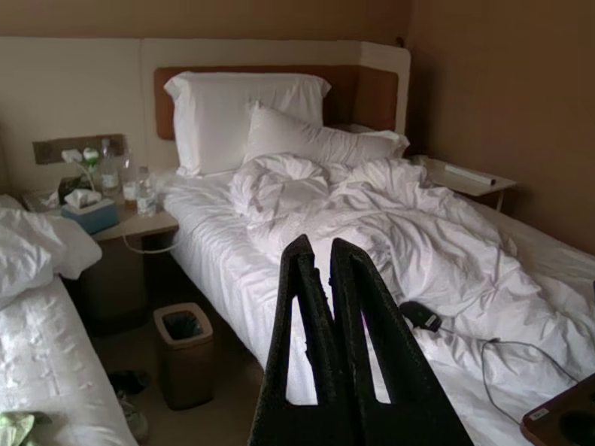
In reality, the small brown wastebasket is 0.19m wide.
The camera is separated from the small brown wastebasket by 1.63m.
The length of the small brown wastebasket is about 0.39m.
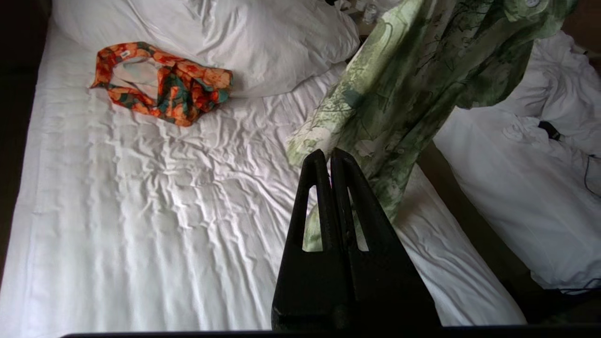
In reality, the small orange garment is 0.21m wide.
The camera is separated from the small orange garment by 0.92m.
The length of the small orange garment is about 0.43m.
